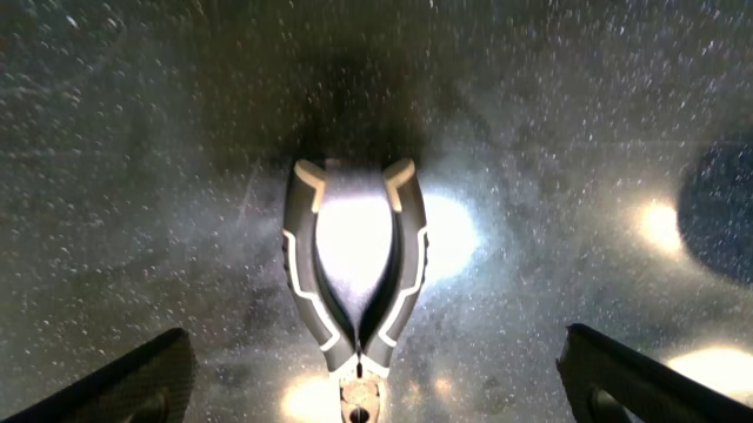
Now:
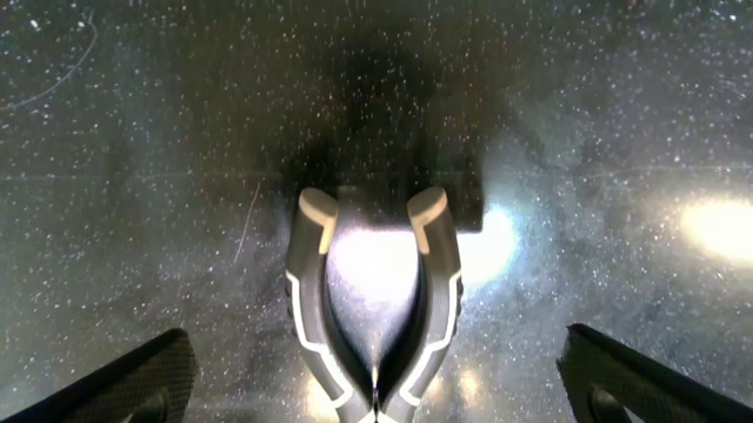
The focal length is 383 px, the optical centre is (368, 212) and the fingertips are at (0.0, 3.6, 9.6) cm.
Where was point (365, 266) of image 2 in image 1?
[347, 229]
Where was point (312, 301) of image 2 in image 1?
[305, 254]
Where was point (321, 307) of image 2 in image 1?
[313, 260]
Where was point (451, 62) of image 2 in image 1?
[415, 59]
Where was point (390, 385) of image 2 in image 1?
[370, 331]
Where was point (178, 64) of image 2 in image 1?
[193, 56]
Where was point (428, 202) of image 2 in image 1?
[400, 168]
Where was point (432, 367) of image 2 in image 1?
[406, 310]
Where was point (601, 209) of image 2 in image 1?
[536, 178]
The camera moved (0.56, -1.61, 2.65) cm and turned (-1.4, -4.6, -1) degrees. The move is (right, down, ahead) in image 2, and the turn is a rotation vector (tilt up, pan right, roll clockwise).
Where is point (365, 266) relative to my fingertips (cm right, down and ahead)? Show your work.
Same point in image 1: (347, 229)
Lens distortion: small
With the camera's turn undone = (347, 229) rotated by (1.4, 4.6, 1) degrees = (378, 220)
Shift in y = 220 − 266 = -46 px
Pixels from centre = 220 − 212 = 8 px
Depth = (focal length × move down − pixels from centre × move ahead) ÷ shift = (383 × (-1.61) − 8 × 2.65) ÷ (-46) = (-616.63 − 21.2) ÷ (-46) = -637.83 ÷ (-46) = 13.9 cm
Right of the camera = (x − centre x) × depth ÷ focal length = (365 − 368) × 13.9 ÷ 383 = -0.1 cm
Down from the camera = (y − centre y) × depth ÷ focal length = (266 − 212) × 13.9 ÷ 383 = 2.0 cm
Offset = (right, down, depth) − fingertips = (-0.1, 2.0, 13.9) − (0.0, 3.6, 9.6) = (-0.1, -1.6, 4.3) cm
Between the fingers? no
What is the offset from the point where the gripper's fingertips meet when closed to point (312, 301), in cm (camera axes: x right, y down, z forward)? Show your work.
Same point in image 1: (305, 254)
Lens distortion: small
With the camera's turn undone = (305, 254) rotated by (1.4, 4.6, 1) degrees = (336, 243)
Shift in y = 243 − 301 = -58 px
Pixels from centre = 243 − 212 = 31 px
Depth = (focal length × move down − pixels from centre × move ahead) ÷ shift = (383 × (-1.61) − 31 × 2.65) ÷ (-58) = (-616.63 − 82.15) ÷ (-58) = -698.78 ÷ (-58) = 12.0 cm
Right of the camera = (x − centre x) × depth ÷ focal length = (312 − 368) × 12.0 ÷ 383 = -1.8 cm
Down from the camera = (y − centre y) × depth ÷ focal length = (301 − 212) × 12.0 ÷ 383 = 2.8 cm
Offset = (right, down, depth) − fingertips = (-1.8, 2.8, 12.0) − (0.0, 3.6, 9.6) = (-1.8, -0.8, 2.4) cm
Between the fingers? no
